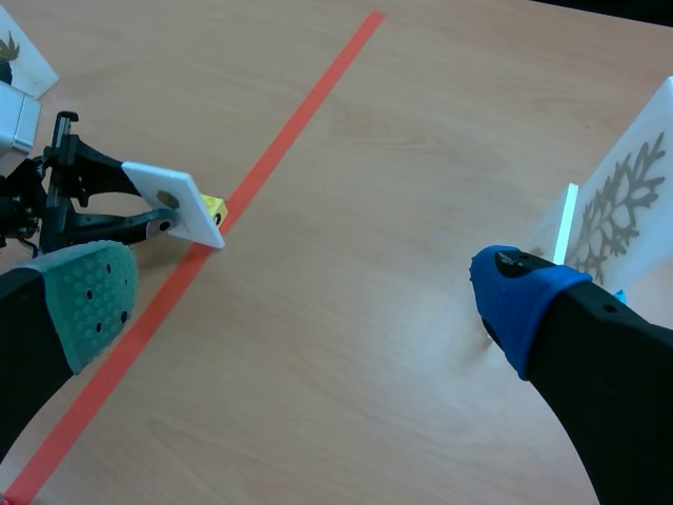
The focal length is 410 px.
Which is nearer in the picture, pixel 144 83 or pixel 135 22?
pixel 144 83

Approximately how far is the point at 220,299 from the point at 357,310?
113 mm

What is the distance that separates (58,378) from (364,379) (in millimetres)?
240

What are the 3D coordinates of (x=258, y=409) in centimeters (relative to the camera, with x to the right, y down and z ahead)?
(-6.1, 11.5, 29.6)

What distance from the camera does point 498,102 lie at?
439 millimetres

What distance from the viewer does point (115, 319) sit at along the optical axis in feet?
0.336

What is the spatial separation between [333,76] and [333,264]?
241mm

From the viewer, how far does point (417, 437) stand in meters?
0.283

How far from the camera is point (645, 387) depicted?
0.062 m

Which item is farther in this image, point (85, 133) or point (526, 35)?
point (526, 35)

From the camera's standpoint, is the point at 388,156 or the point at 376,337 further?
the point at 388,156

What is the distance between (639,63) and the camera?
1.516ft

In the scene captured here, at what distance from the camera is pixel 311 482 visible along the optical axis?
272 millimetres

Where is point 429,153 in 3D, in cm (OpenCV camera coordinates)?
(8.6, -9.7, 40.8)

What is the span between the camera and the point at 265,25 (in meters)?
0.523

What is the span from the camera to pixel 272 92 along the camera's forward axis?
0.460 meters

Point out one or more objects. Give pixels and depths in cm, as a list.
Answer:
- card (174,201): 32.0 cm

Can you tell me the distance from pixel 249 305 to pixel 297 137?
0.187 metres
